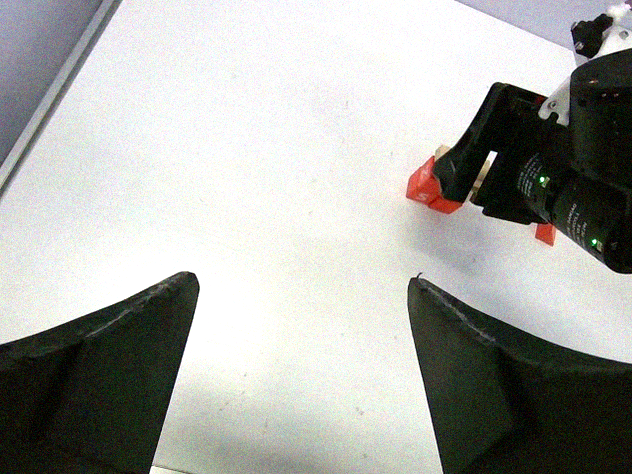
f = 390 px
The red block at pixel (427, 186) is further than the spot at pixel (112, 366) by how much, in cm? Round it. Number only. 34
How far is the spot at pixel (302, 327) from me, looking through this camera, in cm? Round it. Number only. 39
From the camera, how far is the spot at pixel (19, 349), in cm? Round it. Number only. 8
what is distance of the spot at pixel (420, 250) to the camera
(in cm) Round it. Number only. 45
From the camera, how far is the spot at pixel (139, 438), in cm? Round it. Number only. 10
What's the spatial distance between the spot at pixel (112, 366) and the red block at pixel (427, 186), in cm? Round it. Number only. 39
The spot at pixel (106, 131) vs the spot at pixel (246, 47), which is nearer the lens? spot at pixel (106, 131)
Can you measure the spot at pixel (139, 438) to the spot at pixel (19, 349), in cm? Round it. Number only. 5
